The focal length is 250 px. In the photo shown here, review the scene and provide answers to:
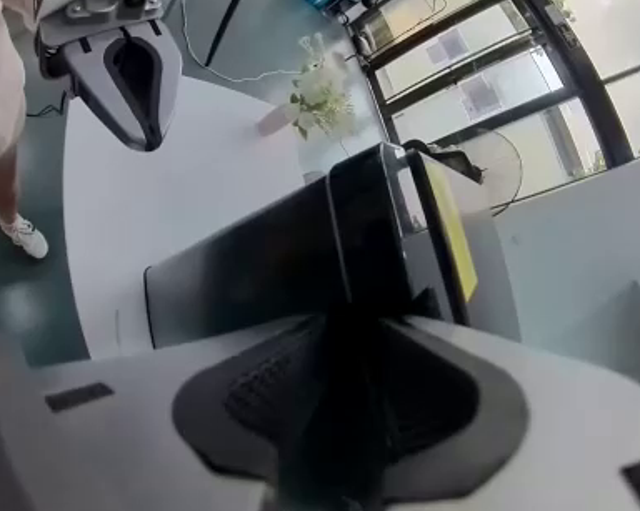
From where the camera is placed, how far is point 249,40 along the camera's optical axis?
1602 millimetres

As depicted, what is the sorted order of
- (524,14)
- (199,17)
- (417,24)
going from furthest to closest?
(417,24)
(524,14)
(199,17)

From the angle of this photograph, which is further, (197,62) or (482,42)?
(482,42)

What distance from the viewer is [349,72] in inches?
105.75

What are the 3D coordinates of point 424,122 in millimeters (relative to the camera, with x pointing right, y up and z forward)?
(1348, 1710, 2770)

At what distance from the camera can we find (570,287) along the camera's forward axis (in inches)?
76.44

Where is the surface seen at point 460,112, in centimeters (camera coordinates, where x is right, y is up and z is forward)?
(172.0, 170.7, 242.7)

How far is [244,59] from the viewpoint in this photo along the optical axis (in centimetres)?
155.7

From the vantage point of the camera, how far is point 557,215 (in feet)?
6.270

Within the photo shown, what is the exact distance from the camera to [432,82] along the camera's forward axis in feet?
8.227

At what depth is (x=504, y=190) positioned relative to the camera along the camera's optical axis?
235.8 cm

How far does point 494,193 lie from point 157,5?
320.0cm

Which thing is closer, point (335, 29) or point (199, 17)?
point (199, 17)

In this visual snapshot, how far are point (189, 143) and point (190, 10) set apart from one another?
171.3cm

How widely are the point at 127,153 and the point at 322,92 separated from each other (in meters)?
0.418

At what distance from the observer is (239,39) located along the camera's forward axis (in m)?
1.528

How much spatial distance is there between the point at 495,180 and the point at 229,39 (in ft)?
10.118

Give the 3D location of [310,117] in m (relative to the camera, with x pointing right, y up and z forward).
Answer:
(-0.027, 0.294, 0.488)

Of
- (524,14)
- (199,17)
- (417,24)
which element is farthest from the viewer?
(417,24)

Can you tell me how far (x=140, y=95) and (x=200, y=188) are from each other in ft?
1.271

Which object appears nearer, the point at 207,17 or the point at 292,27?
the point at 207,17

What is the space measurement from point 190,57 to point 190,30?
0.255 metres

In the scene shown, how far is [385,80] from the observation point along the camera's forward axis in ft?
9.520
